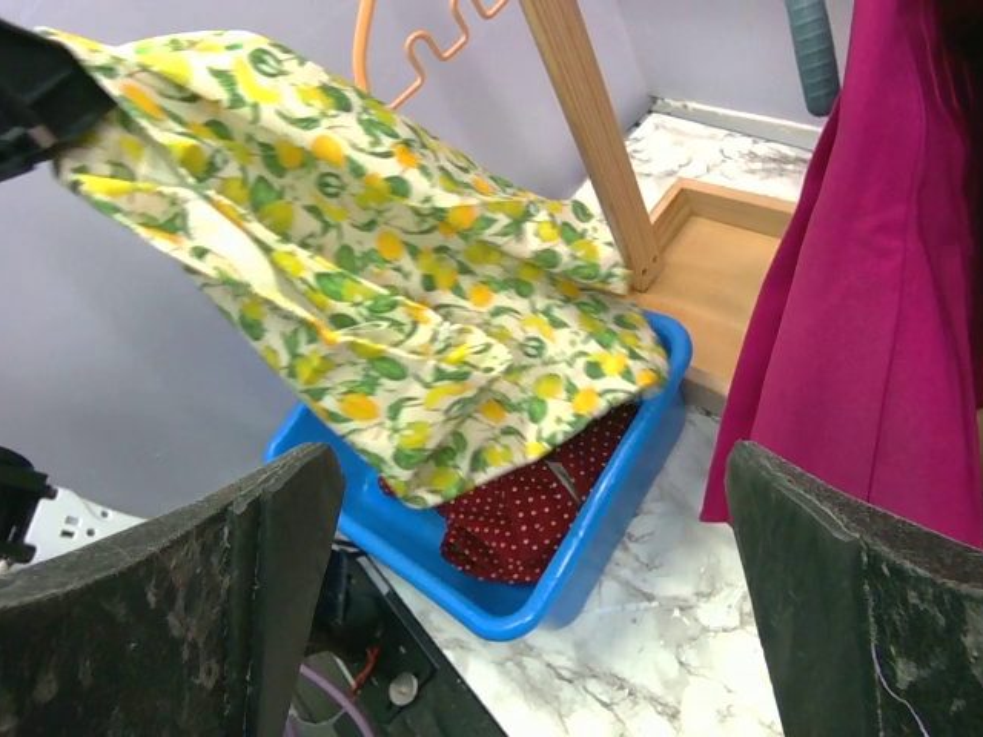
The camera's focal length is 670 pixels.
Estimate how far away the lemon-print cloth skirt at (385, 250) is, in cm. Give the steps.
Actual span: about 36.2 cm
Edge pixels: (160, 39), (578, 430)
Apparent span = sqrt((578 - 160)^2 + (430 - 39)^2) = 572 px
Distance = focal length * actual span / apparent span = 670 * 36.2 / 572 = 42.4 cm
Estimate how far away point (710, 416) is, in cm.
66.7
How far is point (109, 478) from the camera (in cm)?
73.8
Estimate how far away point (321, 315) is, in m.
0.388
